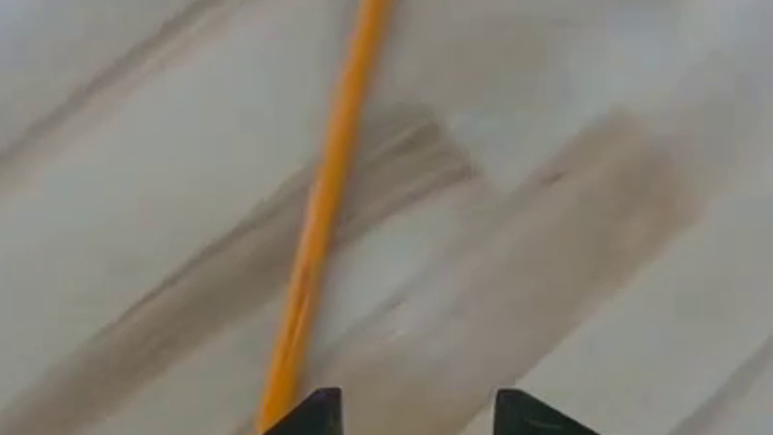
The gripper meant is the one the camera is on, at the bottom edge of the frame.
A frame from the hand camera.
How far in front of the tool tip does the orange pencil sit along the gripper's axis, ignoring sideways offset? 7.0cm.
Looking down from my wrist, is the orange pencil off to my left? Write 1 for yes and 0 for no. 1
